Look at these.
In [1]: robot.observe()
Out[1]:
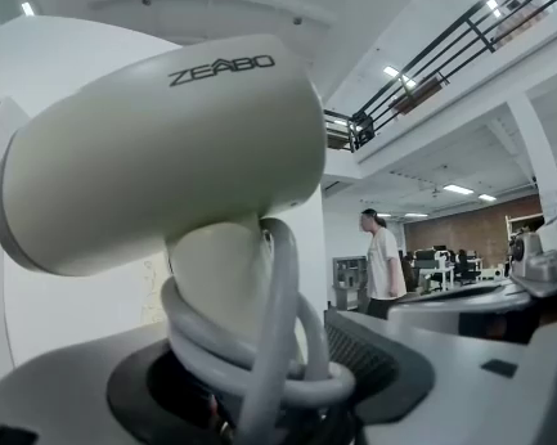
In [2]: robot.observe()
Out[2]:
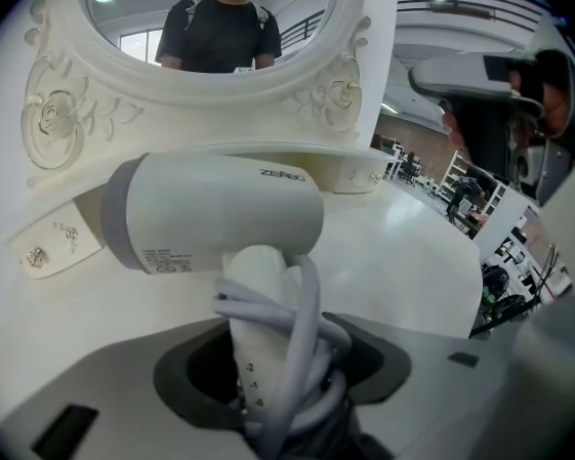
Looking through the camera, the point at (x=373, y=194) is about 33 cm away.
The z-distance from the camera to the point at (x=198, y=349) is 5 cm.
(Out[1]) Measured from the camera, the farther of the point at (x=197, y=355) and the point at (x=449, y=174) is the point at (x=449, y=174).
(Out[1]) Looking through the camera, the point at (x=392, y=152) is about 251 cm away.
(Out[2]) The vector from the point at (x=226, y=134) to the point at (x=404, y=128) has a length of 652 cm.
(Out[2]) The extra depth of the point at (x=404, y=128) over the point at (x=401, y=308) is 393 cm.
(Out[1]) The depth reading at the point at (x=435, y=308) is 10 cm.
